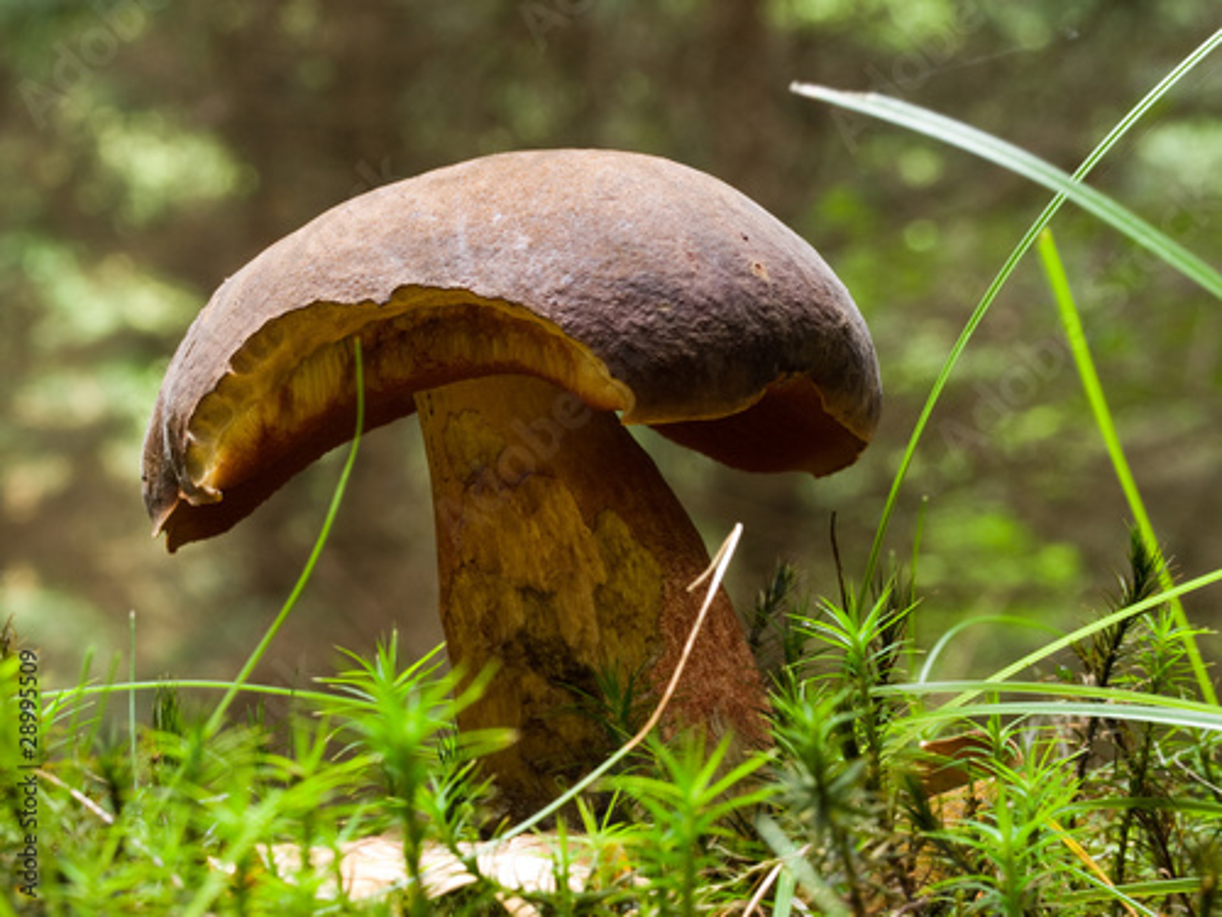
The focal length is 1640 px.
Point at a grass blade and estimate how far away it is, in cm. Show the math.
Position in the image: (1113, 441)
Endpoints: (1039, 235), (1211, 700)
Span in pixels = sqrt((1211 - 1039)**2 + (700 - 235)**2) = 496 px
Physical span ~ 6.5 cm
Distance = focal length * physical span / span in pixels = 1640 * 6.5 / 496 = 21.5 cm
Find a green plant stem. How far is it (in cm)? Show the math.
Position in the image: (314, 553)
Endpoints: (216, 729), (358, 338)
Span in pixels = sqrt((358 - 216)**2 + (729 - 338)**2) = 416 px
Physical span ~ 4.8 cm
Distance = focal length * physical span / span in pixels = 1640 * 4.8 / 416 = 18.9 cm
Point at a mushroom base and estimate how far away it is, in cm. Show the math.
Position in the image: (568, 583)
Endpoints: (480, 382), (621, 739)
Span in pixels = sqrt((621 - 480)**2 + (739 - 382)**2) = 384 px
Physical span ~ 6.4 cm
Distance = focal length * physical span / span in pixels = 1640 * 6.4 / 384 = 27.3 cm
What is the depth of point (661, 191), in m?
0.24
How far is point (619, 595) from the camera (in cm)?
26.8
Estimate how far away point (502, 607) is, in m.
0.27
